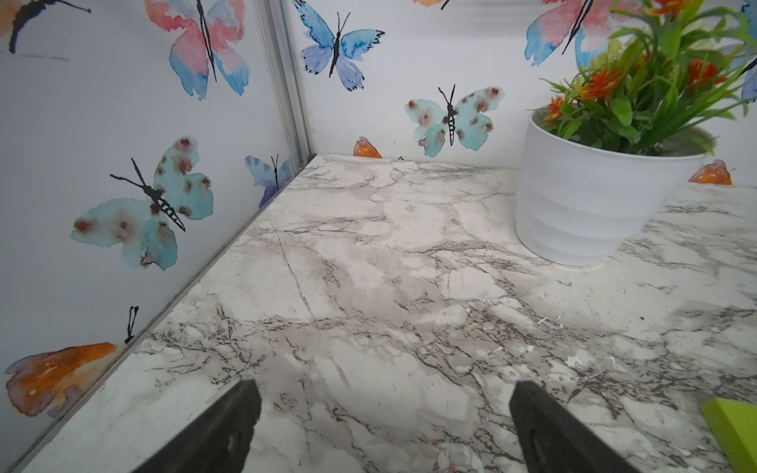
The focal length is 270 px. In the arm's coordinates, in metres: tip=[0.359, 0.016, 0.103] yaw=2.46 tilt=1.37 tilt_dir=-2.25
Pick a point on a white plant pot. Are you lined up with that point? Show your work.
White plant pot: pixel (590, 192)
Spot straight below the gripper: (383, 471)
Gap right in the image ≈ 0.163 m
Gap up in the image ≈ 0.141 m
Image right, in the arm's axes = (cos(yaw), sin(yaw)) = (cos(2.46), sin(2.46)) = (-0.777, 0.630)
Image up, in the arm's axes = (-sin(yaw), cos(yaw)) = (-0.630, -0.777)
Move = gap right * image right + gap up * image up = 0.163 * (-0.777, 0.630) + 0.141 * (-0.630, -0.777) = (-0.215, -0.007) m
Target = tip + move = (0.359, 0.016) + (-0.215, -0.007) = (0.144, 0.009) m
Length of the move = sqrt((-0.215)^2 + (-0.007)^2) = 0.215 m
Lined up (within 0.02 m)? 0.215 >= 0.02, so no
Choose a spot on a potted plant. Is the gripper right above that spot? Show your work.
Potted plant: pixel (616, 146)
Spot straight below the gripper: (383, 471)
Gap right in the image ≈ 0.173 m
Gap up in the image ≈ 0.150 m
Image right, in the arm's axes = (cos(yaw), sin(yaw)) = (cos(2.46), sin(2.46)) = (-0.777, 0.630)
Image up, in the arm's axes = (-sin(yaw), cos(yaw)) = (-0.630, -0.777)
Move = gap right * image right + gap up * image up = 0.173 * (-0.777, 0.630) + 0.150 * (-0.630, -0.777) = (-0.229, -0.008) m
Target = tip + move = (0.359, 0.016) + (-0.229, -0.008) = (0.130, 0.008) m
Length of the move = sqrt((-0.229)^2 + (-0.008)^2) = 0.229 m
Lined up (within 0.02 m)? 0.229 >= 0.02, so no
